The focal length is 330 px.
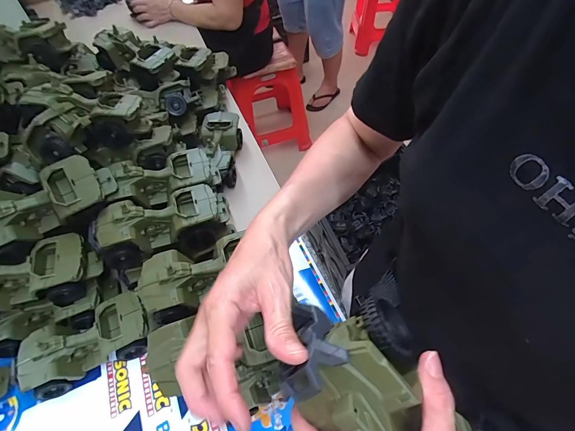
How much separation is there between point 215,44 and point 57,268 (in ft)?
3.023

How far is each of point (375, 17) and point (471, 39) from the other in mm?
2272

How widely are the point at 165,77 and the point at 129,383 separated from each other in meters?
0.568

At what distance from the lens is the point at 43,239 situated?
1.538 ft

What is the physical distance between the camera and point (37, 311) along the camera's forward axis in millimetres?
503

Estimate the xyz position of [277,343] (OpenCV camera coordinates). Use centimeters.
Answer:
(-0.7, 8.2, 21.2)

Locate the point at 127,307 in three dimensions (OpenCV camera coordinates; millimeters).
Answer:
(-233, 134, 484)

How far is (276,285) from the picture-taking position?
23.6cm

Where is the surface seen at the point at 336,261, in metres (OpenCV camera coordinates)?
(0.165, 0.157, 1.127)

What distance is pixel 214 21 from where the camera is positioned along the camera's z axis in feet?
3.423

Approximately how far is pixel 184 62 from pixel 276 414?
710 mm

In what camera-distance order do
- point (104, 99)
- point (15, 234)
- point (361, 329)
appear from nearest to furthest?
1. point (361, 329)
2. point (15, 234)
3. point (104, 99)

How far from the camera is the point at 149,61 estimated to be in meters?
0.672

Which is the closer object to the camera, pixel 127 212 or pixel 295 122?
pixel 127 212

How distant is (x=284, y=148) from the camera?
1686 millimetres

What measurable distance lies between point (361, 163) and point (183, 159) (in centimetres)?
33.4

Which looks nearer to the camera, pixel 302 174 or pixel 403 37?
pixel 403 37

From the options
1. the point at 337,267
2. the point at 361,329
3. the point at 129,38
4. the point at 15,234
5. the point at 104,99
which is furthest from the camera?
the point at 337,267

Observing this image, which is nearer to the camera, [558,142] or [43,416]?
[558,142]

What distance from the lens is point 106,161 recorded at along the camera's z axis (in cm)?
57.4

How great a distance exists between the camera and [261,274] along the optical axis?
0.782 ft

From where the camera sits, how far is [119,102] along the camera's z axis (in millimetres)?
555

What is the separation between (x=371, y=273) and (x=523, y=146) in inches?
9.87
